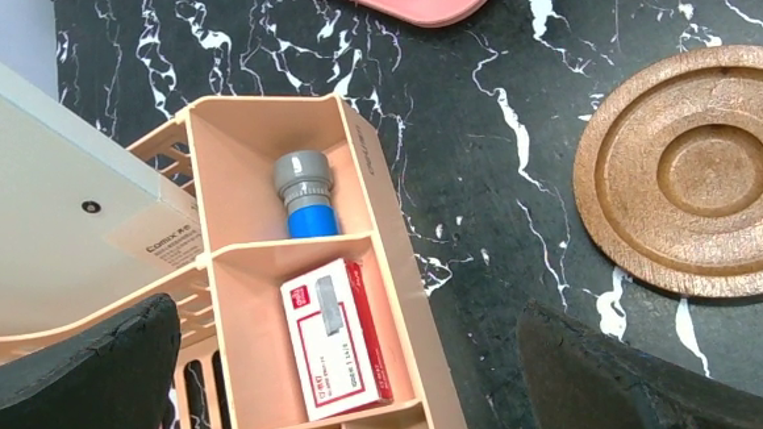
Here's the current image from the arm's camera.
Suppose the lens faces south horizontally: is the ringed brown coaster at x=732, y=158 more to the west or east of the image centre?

West.

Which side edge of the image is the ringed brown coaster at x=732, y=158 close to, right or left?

Right.

